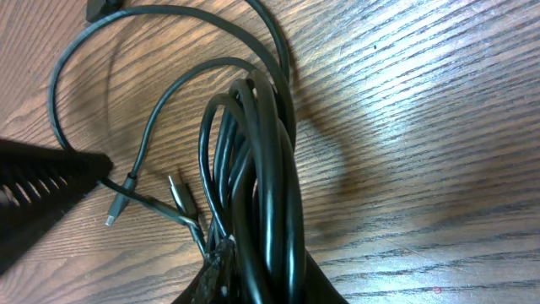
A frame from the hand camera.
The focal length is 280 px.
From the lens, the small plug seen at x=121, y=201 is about twenty centimetres away.
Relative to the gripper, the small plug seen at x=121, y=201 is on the left.
